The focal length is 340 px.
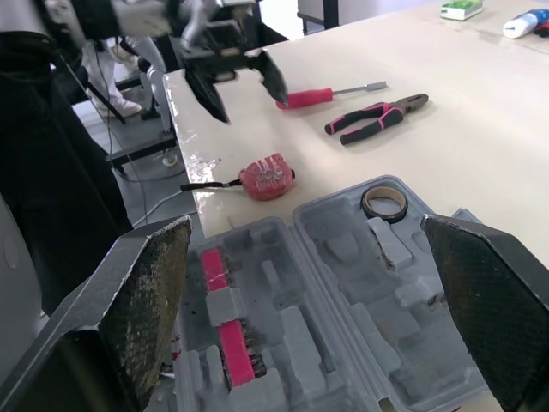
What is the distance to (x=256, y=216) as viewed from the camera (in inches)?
14.48

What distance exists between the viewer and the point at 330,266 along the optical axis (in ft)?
0.949

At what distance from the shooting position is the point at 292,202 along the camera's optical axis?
14.77 inches

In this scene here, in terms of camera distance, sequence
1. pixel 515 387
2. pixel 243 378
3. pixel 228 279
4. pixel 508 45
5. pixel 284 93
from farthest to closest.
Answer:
pixel 508 45
pixel 284 93
pixel 228 279
pixel 243 378
pixel 515 387

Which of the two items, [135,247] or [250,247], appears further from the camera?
[250,247]

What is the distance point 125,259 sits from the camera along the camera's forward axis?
65mm

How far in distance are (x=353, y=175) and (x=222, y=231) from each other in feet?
0.538

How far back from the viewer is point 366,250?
0.979 ft

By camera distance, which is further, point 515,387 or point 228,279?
point 228,279

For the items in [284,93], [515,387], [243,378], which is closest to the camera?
[515,387]

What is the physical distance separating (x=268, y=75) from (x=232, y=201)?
15.3 cm

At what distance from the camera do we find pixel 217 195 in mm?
405

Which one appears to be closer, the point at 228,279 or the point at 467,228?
the point at 467,228

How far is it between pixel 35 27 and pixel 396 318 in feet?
1.362

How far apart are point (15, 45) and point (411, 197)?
40.5cm

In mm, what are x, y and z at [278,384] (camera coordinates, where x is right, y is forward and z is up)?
(2, 224, -119)

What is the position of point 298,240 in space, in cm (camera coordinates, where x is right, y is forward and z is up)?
(2.2, 30.9, -3.1)

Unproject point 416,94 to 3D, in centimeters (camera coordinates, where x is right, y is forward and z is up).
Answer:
(20.0, 46.9, 15.7)

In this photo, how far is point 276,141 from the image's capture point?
1.531 ft

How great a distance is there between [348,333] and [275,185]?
0.588ft

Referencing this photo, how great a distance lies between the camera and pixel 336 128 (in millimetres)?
452

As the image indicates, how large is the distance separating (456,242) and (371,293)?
0.644 feet

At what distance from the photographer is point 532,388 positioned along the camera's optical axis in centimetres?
6.1
